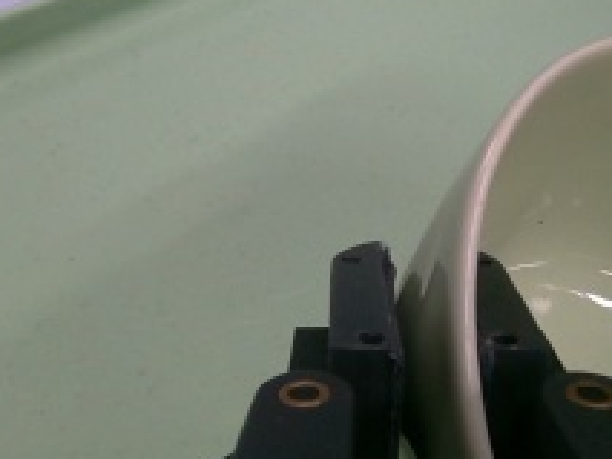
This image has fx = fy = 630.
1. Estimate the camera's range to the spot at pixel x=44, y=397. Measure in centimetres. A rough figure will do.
It's about 13 cm away.
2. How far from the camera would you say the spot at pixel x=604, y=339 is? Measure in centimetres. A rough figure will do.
Its depth is about 15 cm.
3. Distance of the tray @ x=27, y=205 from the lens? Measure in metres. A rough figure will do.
Estimated at 0.15 m.
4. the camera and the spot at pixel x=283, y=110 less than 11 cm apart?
No
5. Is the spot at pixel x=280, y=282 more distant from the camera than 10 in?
No
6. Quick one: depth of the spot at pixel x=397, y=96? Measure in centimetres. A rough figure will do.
That's 19 cm.
